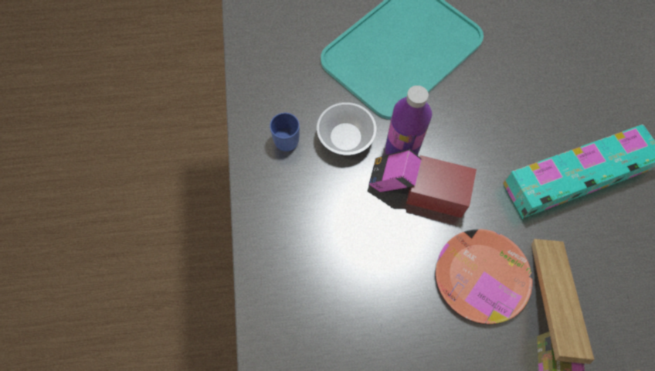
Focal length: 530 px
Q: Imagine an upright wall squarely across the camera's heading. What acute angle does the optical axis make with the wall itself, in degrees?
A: 24 deg
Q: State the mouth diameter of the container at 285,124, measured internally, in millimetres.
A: 47 mm
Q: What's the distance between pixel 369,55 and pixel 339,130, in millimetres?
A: 175 mm
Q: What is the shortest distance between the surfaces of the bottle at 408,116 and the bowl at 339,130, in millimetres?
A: 20 mm
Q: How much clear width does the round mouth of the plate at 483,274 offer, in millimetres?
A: 145 mm
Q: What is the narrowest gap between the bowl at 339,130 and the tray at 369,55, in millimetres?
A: 31 mm
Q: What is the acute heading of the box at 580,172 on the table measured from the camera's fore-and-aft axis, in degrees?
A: 68 deg
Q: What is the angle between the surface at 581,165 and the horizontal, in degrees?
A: 0 deg
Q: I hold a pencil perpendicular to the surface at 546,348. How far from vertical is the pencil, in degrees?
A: 90 deg
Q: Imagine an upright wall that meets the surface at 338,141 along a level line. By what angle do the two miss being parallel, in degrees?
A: 89 deg
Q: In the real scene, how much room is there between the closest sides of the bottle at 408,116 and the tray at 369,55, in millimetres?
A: 30 mm
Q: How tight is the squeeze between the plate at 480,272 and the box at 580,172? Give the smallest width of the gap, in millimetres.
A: 51 mm
